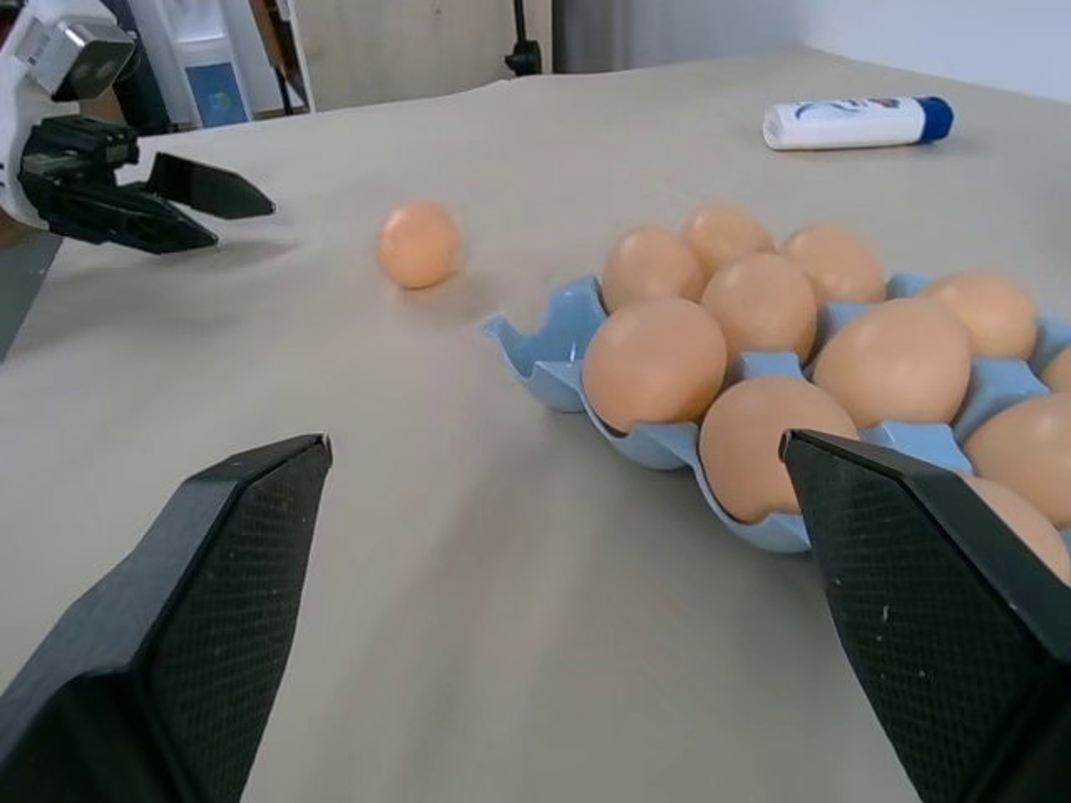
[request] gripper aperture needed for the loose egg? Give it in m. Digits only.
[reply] 0.042
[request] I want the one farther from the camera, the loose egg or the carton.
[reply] loose egg
